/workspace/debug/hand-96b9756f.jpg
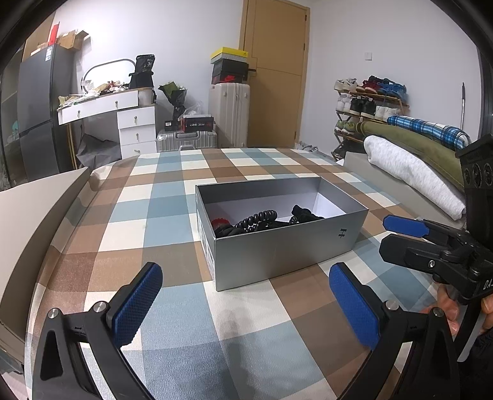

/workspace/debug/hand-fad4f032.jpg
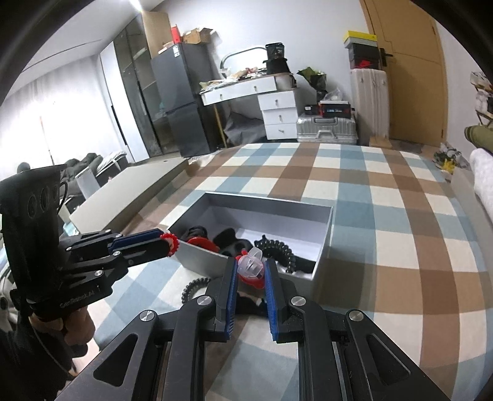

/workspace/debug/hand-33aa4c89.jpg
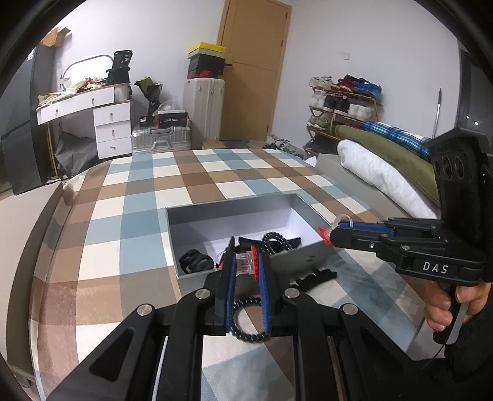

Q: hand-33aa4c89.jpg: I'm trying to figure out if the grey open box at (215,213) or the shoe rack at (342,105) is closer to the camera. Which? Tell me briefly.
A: That would be the grey open box.
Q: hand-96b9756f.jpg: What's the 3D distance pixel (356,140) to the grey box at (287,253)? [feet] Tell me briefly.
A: That's roughly 5.4 feet.
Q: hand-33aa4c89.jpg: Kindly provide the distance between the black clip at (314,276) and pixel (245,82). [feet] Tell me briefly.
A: roughly 7.6 feet
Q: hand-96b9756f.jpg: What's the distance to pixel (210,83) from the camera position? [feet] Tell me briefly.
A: I'd say 5.8 feet.
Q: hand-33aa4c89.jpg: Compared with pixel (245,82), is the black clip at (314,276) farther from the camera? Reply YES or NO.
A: NO
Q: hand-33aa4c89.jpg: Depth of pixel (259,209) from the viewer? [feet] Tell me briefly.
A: Looks like 0.8 feet.
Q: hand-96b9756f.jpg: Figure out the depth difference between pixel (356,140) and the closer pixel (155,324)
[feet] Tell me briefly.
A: I'd say 4.3 feet.
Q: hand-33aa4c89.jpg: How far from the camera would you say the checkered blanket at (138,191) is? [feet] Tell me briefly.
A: The depth is 1.1 feet.
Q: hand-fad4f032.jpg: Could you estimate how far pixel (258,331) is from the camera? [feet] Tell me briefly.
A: I'd estimate 0.5 feet.
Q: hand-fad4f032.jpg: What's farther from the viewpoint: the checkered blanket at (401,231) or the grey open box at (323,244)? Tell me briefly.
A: That's the checkered blanket.
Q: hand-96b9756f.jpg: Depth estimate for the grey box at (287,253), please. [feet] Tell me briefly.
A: I'd estimate 0.6 feet.
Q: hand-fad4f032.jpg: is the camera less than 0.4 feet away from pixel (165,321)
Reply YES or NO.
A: YES
